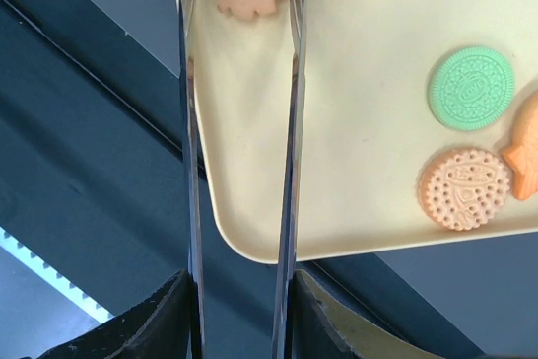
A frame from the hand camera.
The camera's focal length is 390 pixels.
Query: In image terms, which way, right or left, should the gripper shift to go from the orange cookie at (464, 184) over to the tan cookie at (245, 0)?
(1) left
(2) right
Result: 1
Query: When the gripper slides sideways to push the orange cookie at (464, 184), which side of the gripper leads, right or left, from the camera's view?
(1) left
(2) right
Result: 2
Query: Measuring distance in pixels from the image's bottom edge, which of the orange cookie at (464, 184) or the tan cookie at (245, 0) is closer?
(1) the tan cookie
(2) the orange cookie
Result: 2
